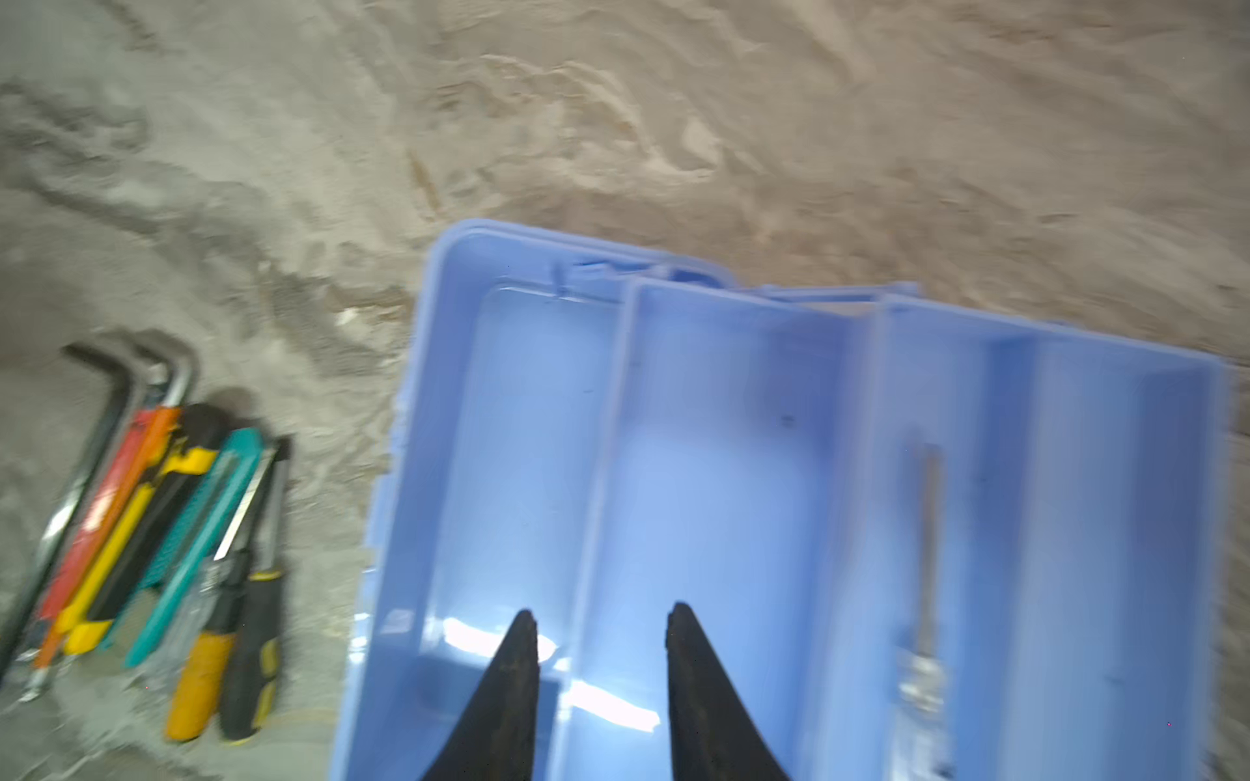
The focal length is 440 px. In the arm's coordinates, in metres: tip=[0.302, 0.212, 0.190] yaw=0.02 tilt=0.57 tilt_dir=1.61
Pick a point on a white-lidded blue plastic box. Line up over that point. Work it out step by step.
White-lidded blue plastic box: pixel (653, 435)
Going straight down, the gripper lands at: (593, 539)
Error right in the image ≈ 0.028 m
Error up in the image ≈ 0.038 m
Image right, in the arm's axes = (cos(yaw), sin(yaw)) = (cos(0.02), sin(0.02)) = (1.000, 0.020)
Image up, in the arm's axes = (-sin(yaw), cos(yaw)) = (-0.020, 1.000)
Move = error right · image right + error up · image up = 0.028 · (1.000, 0.020) + 0.038 · (-0.020, 1.000) = (0.027, 0.039) m
New position = tip + move = (0.302, 0.212) + (0.027, 0.039) = (0.329, 0.251) m
Distance to move = √(0.027² + 0.039²) = 0.047 m
Lined up already (within 0.02 m)? 0.047 ≥ 0.02, so no
